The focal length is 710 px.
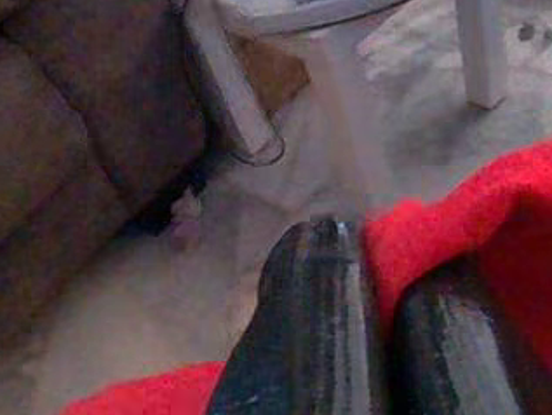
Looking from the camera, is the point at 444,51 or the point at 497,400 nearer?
the point at 497,400

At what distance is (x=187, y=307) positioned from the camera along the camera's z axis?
1002 millimetres

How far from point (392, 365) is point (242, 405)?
15 mm

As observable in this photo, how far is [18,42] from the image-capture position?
2.748 feet

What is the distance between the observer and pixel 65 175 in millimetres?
914

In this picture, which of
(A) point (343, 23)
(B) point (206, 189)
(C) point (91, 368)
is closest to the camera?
(A) point (343, 23)

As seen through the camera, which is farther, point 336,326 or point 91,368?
point 91,368

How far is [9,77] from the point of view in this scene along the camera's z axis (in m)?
0.832

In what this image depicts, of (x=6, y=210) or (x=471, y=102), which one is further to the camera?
(x=471, y=102)

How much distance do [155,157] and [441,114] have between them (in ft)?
1.479

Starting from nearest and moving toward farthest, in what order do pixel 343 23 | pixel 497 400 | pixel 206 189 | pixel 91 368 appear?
pixel 497 400
pixel 343 23
pixel 91 368
pixel 206 189

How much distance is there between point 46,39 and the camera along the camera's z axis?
84.8 centimetres

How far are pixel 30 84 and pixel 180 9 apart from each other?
22.7 cm

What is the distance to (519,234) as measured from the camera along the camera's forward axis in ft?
0.257

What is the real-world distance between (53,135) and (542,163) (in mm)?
858

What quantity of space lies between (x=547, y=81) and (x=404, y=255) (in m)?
1.119

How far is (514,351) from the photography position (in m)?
0.064

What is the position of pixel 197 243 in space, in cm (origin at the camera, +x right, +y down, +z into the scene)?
(-11.8, 5.3, 107.9)

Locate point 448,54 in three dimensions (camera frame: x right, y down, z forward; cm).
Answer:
(29.7, -26.3, 120.0)

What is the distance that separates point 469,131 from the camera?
1.068 meters

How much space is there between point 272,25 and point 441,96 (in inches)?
18.04

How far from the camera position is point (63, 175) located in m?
0.910

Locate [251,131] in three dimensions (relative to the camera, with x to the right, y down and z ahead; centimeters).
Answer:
(-3.8, -12.0, 112.0)
